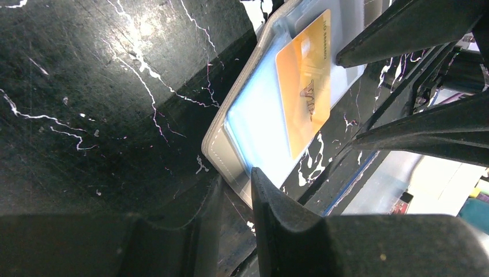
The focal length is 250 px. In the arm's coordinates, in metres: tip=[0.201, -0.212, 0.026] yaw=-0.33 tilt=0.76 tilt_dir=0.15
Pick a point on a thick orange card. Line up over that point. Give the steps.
Thick orange card: pixel (303, 60)
Where the gripper would land: (235, 170)
Offset right in the picture: about 0.046 m
Offset up in the picture: about 0.058 m
Picture right, in the arm's axes = (cos(yaw), sin(yaw)) = (cos(-0.33), sin(-0.33)) = (0.946, -0.324)
Picture up, in the arm's axes = (-sin(yaw), cos(yaw)) = (0.324, 0.946)
Move = offset right * picture right + offset up * picture up = 0.046 * (0.946, -0.324) + 0.058 * (0.324, 0.946) = (0.062, 0.040) m
Goal = tip + move = (0.201, -0.212) + (0.062, 0.040) = (0.263, -0.172) m
Length of the move = sqrt(0.062^2 + 0.040^2) = 0.074 m
Lined up to begin with (within 0.02 m)? 0.074 >= 0.02, so no
